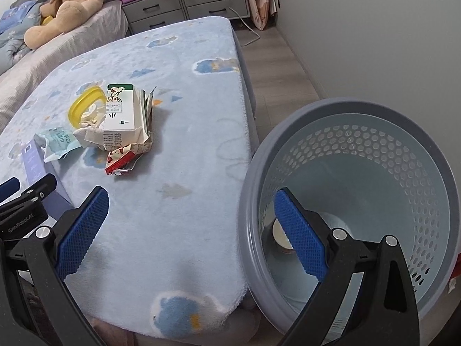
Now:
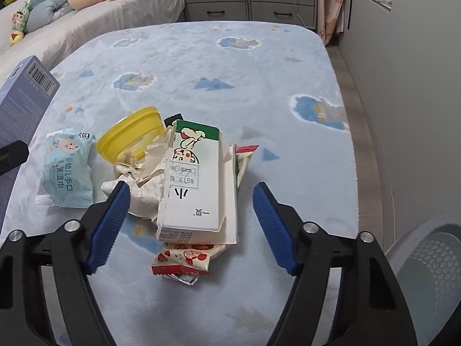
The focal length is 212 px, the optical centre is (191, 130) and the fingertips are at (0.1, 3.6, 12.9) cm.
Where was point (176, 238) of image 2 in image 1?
[113, 140]
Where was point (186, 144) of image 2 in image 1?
[114, 94]
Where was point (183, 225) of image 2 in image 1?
[114, 129]
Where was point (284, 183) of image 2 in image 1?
[186, 110]
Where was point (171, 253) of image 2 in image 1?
[113, 152]
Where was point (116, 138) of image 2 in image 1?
[78, 107]
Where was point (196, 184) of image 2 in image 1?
[120, 110]
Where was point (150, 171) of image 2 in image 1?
[100, 119]
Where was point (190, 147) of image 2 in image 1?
[116, 95]
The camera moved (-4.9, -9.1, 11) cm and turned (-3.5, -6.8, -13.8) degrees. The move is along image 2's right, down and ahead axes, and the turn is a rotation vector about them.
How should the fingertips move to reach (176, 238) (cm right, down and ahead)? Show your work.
In image 1: (113, 140)
Lens distortion: too large to triangulate
Depth by eye ~ 12.5 cm
Right of the camera ~ -1.0 cm
Down from the camera ~ 7.0 cm
Offset = (right, down, depth) - fingertips = (-1.0, 7.0, 12.5) - (0.1, 3.6, 12.9) = (-1.1, 3.4, -0.4) cm
Is that point where the fingertips would close? no
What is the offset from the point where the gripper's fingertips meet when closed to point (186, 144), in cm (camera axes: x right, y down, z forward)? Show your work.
In image 1: (114, 94)
Lens distortion: too large to triangulate
Depth by eye ~ 15.1 cm
Right of the camera = (x - centre x) * depth / focal length = (186 - 191) * 15.1 / 212 = -0.4 cm
Down from the camera = (y - centre y) * depth / focal length = (144 - 130) * 15.1 / 212 = 1.0 cm
Offset = (right, down, depth) - fingertips = (-0.4, 1.0, 15.1) - (0.1, 3.6, 12.9) = (-0.5, -2.6, 2.2) cm
Is that point where the fingertips would close? no
